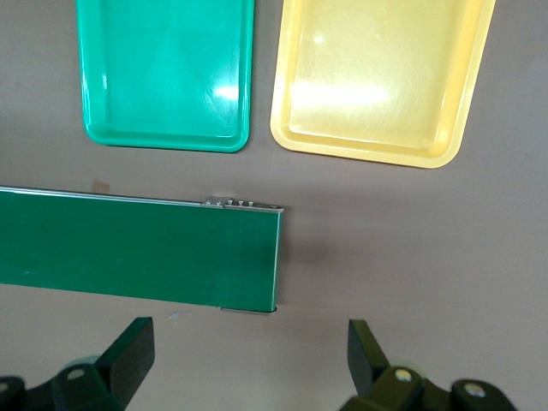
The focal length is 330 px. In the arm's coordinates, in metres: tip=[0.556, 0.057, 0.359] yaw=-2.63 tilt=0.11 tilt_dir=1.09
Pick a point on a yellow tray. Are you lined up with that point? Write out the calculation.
Yellow tray: pixel (375, 74)
Spot straight below the gripper: (289, 203)
Offset right in the image ~ 0.125 m
Offset up in the image ~ 0.187 m
Image right, in the arm's axes = (cos(yaw), sin(yaw)) = (cos(-2.63), sin(-2.63)) = (-0.872, -0.490)
Image up, in the arm's axes = (-sin(yaw), cos(yaw)) = (0.490, -0.872)
Move = offset right * image right + offset up * image up = 0.125 * (-0.872, -0.490) + 0.187 * (0.490, -0.872) = (-0.017, -0.224) m
Goal = tip + move = (0.556, 0.057) + (-0.017, -0.224) = (0.539, -0.167) m
Length of the move = sqrt((-0.017)**2 + (-0.224)**2) = 0.225 m
Lined up (within 0.02 m)? 0.225 >= 0.02, so no
